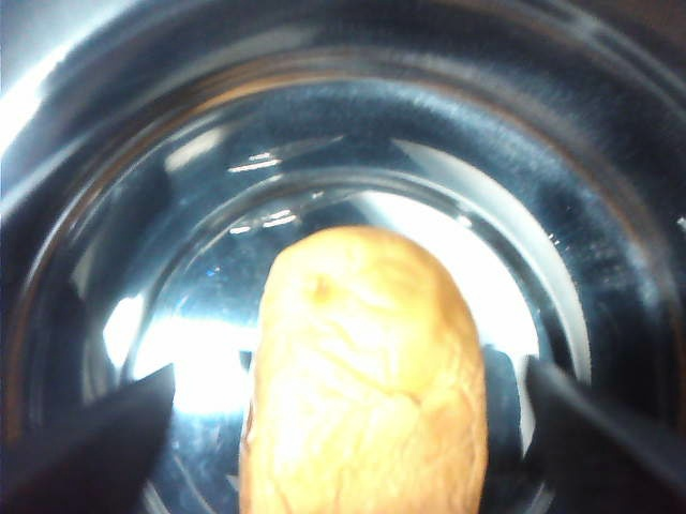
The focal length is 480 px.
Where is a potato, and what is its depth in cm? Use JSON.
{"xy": [366, 422], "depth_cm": 8.4}
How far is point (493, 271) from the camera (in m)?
0.142
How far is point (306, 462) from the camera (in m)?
0.083
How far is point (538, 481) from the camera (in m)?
0.135
